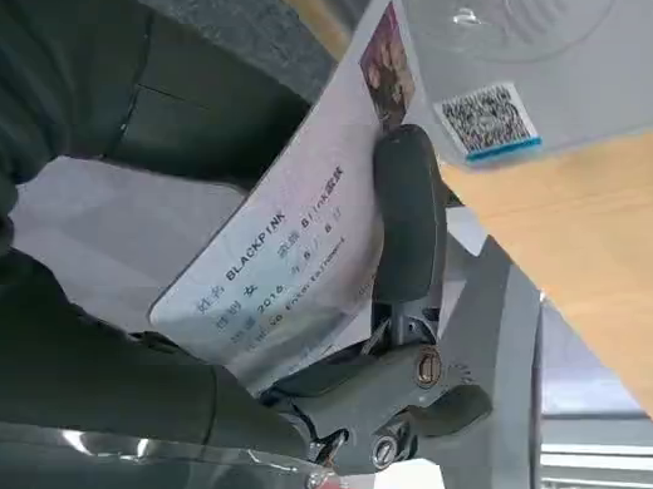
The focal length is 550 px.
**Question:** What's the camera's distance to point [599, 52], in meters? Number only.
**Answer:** 0.120

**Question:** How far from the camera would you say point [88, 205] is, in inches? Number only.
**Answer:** 80.5

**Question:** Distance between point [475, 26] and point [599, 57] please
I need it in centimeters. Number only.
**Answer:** 3.0

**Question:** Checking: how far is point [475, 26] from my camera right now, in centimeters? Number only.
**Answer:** 12.3

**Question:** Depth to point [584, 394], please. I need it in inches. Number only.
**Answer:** 105.0

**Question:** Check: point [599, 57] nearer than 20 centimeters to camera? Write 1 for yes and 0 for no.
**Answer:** 1

